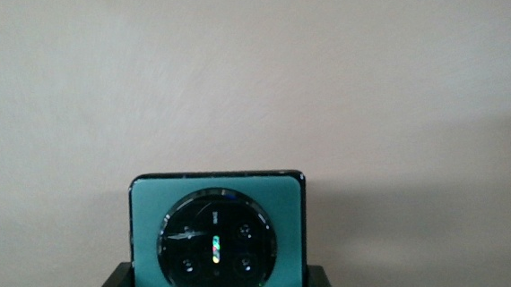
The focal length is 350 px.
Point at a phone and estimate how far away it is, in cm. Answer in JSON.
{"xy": [218, 236], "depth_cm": 13.6}
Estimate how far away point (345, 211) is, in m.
0.21
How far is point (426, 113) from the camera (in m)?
0.21
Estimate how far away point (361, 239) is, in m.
0.21
